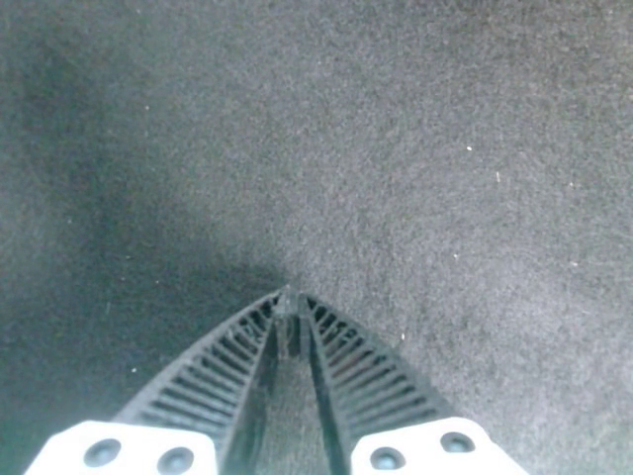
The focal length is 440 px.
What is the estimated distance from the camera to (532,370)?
14.3cm

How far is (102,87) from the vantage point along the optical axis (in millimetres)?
152

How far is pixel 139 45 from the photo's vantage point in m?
0.154

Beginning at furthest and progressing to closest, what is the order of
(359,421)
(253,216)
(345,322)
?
(253,216)
(345,322)
(359,421)

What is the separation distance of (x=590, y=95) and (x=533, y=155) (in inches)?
1.24

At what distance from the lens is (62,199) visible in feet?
0.480

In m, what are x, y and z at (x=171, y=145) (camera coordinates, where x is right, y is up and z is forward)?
(-0.053, 0.031, 0.150)

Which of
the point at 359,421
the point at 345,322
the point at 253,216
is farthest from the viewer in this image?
the point at 253,216

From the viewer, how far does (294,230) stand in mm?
147

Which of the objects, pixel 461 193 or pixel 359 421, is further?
pixel 461 193

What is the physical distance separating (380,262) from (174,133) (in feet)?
0.267

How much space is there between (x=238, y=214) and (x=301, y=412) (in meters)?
0.066

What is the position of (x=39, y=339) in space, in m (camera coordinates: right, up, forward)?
(-0.091, -0.032, 0.140)

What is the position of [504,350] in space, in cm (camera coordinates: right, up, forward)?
(5.6, -3.6, 14.4)

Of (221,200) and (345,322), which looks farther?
(221,200)

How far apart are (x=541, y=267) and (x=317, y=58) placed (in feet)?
0.341

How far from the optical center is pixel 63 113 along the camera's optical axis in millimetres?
150

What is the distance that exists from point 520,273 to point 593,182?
0.041 metres

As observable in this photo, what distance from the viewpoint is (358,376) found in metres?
0.093

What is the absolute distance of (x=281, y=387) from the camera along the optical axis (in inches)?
5.41

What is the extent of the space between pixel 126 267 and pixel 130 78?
0.064m

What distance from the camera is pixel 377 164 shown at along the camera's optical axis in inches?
5.96
